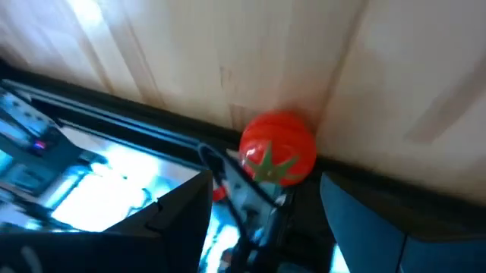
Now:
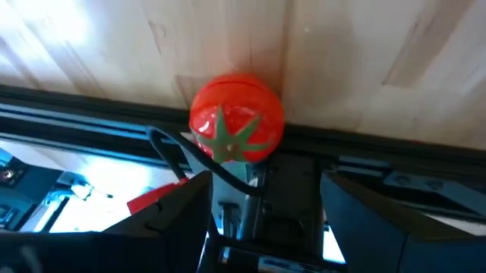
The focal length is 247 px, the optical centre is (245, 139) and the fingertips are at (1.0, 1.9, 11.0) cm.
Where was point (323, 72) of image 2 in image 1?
[355, 121]
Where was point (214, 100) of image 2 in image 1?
[264, 135]
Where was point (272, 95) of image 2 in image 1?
[309, 134]
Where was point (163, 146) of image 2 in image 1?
[208, 158]
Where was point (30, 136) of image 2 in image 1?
[91, 128]
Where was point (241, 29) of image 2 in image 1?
[293, 82]
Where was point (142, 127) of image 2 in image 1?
[193, 138]
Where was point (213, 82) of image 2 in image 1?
[264, 119]
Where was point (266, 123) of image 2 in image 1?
[302, 159]
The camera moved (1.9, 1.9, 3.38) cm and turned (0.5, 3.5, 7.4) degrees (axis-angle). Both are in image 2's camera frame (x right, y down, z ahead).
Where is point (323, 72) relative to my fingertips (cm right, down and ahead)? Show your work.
In image 1: (355, 121)
Lens distortion: small
Corrected for the turn = (355, 121) rotated by (-0.5, -3.5, -7.4) degrees = (334, 111)
Disparity in y = 111 - 72 = 39 px
Pixels from centre = 111 - 139 = -28 px
Depth = (focal length · move down - pixels from centre · move ahead) / disparity = (247 · 1.9 - (-28) · 3.38) / 39 = (469.3 - (-94.64)) / 39 = 563.94 / 39 = 14.5 cm
Right of the camera = (x - centre x) · depth / focal length = (323 - 245) · 14.5 / 247 = 4.6 cm
Down from the camera = (y - centre y) · depth / focal length = (72 - 139) · 14.5 / 247 = -3.9 cm
Offset = (right, down, depth) - fingertips = (4.6, -3.9, 14.5) - (1.0, 1.9, 11.0) = (3.6, -5.8, 3.5) cm
If I closed now, would that point be between the fingertips? no
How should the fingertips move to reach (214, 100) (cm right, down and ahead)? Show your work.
In image 1: (264, 135)
Lens distortion: small
Corrected for the turn = (264, 135) rotated by (-0.5, -3.5, -7.4) degrees = (248, 136)
Disparity in y = 136 - 100 = 36 px
Pixels from centre = 136 - 139 = -3 px
Depth = (focal length · move down - pixels from centre · move ahead) / disparity = (247 · 1.9 - (-3) · 3.38) / 36 = (469.3 - (-10.14)) / 36 = 479.44 / 36 = 13.3 cm
Right of the camera = (x - centre x) · depth / focal length = (214 - 245) · 13.3 / 247 = -1.7 cm
Down from the camera = (y - centre y) · depth / focal length = (100 - 139) · 13.3 / 247 = -2.1 cm
Offset = (right, down, depth) - fingertips = (-1.7, -2.1, 13.3) - (1.0, 1.9, 11.0) = (-2.7, -4.0, 2.3) cm
If I closed now, would that point be between the fingertips? no
